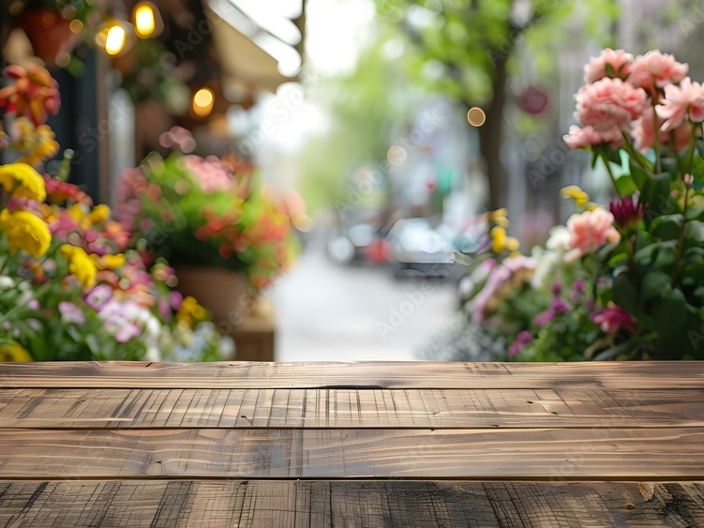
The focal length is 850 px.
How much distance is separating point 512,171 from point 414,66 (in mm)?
15324

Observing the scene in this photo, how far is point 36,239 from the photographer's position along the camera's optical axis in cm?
223

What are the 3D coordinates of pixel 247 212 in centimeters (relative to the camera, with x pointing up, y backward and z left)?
(33, -536, 66)

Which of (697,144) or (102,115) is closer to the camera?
(697,144)

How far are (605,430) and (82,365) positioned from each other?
976 millimetres

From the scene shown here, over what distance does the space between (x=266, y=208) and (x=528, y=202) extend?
22.2 meters

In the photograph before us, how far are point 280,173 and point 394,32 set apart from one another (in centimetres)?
5377

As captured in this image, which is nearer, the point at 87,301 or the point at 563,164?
the point at 87,301

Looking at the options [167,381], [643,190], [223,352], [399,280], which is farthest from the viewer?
[399,280]

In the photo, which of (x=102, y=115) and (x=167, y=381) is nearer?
(x=167, y=381)

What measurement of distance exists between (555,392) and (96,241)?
2.08 m

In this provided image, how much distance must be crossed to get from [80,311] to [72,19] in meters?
2.08

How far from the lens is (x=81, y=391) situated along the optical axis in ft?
4.75

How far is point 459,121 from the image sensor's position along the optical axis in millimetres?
31319

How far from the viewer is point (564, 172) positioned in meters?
24.7

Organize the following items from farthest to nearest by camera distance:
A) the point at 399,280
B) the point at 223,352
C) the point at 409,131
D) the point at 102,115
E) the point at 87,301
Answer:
1. the point at 409,131
2. the point at 399,280
3. the point at 102,115
4. the point at 223,352
5. the point at 87,301

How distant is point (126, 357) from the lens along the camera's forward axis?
3.19 meters

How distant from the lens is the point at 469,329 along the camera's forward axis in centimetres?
406

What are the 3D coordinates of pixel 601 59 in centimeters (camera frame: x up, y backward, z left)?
(64, -267, -78)

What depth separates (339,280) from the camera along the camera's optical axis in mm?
23345

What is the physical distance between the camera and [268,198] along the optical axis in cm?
598

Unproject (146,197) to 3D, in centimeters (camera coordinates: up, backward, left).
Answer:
(43, -546, 133)

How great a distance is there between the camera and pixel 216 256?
5.34 m
